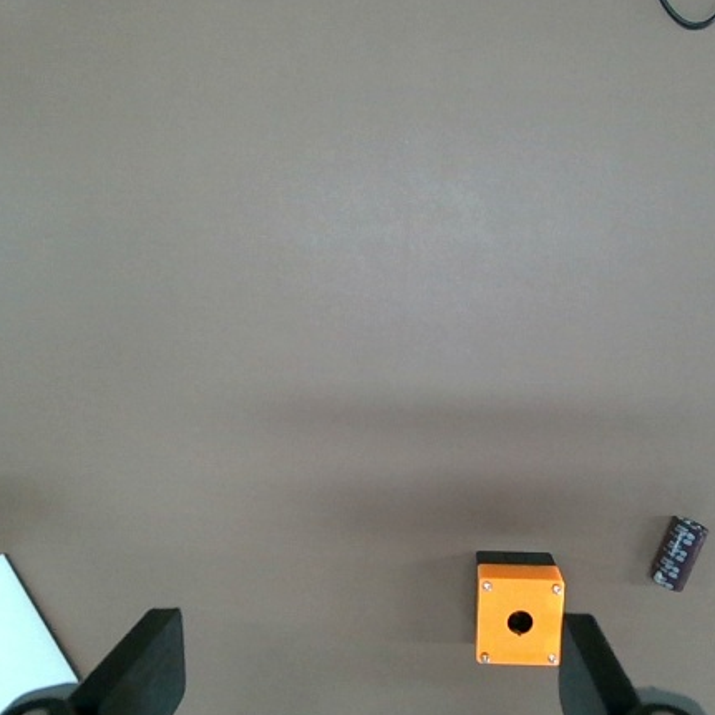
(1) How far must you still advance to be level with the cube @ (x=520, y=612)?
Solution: 387 mm
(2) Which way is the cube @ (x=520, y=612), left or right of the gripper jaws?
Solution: right
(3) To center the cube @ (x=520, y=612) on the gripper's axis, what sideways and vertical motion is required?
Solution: right 103 mm, then down 179 mm
